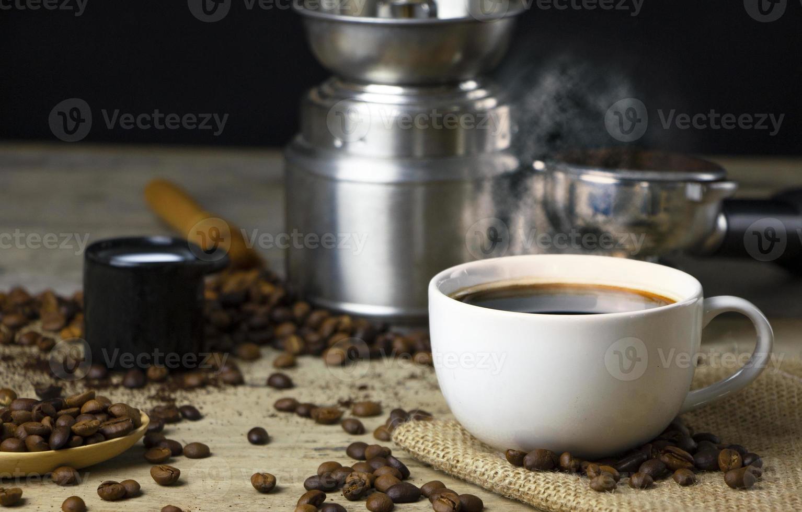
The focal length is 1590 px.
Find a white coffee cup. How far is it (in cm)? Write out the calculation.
Position in the image: (578, 356)
Edge pixels: (434, 358), (770, 351)
Size in pixels = √((770 - 434)² + (358 - 351)²) = 336 px
Physical size ≈ 10.8 cm
Depth = focal length · physical size / size in pixels = 1590 · 10.8 / 336 = 51.1 cm
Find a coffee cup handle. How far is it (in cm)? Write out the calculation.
Position in the image: (750, 364)
Edge pixels: (714, 400), (751, 303)
Size in pixels = √((751 - 714)² + (400 - 303)²) = 104 px
Physical size ≈ 3.5 cm
Depth = focal length · physical size / size in pixels = 1590 · 3.5 / 104 = 53.5 cm
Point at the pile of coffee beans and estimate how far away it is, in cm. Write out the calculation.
Position in the image: (653, 462)
Edge pixels: (512, 464), (762, 462)
Size in pixels = √((762 - 512)² + (464 - 462)²) = 250 px
Physical size ≈ 8.1 cm
Depth = focal length · physical size / size in pixels = 1590 · 8.1 / 250 = 51.5 cm
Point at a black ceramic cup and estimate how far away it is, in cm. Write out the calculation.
Position in the image: (144, 300)
Edge pixels: (120, 368), (168, 238)
Size in pixels = √((168 - 120)² + (368 - 238)²) = 139 px
Physical size ≈ 5.5 cm
Depth = focal length · physical size / size in pixels = 1590 · 5.5 / 139 = 62.9 cm
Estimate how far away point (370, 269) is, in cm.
69.2
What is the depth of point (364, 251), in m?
0.691
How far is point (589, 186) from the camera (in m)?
0.671
